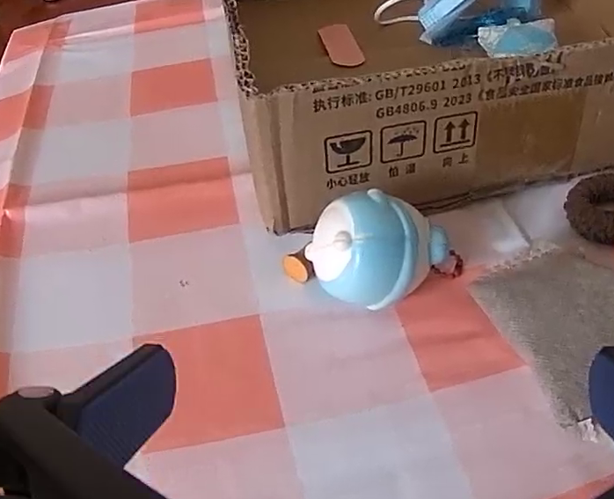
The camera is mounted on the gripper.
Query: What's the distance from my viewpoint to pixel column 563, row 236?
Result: 29.5 centimeters
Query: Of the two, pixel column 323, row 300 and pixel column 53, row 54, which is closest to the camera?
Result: pixel column 323, row 300
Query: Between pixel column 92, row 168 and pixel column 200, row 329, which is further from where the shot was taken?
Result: pixel column 92, row 168
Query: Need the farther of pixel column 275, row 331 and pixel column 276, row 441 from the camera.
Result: pixel column 275, row 331
